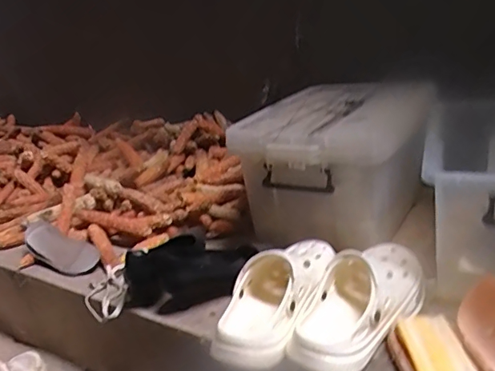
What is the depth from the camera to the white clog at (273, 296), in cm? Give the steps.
Edges: (306, 240), (241, 367)
Real size across the line of sight: about 21.4 cm
Apparent size = sqrt((306 - 241)^2 + (367 - 240)^2) = 143 px
Focal length: about 470 px
Depth = focal length * real size / apparent size = 470 * 21.4 / 143 = 70.3 cm
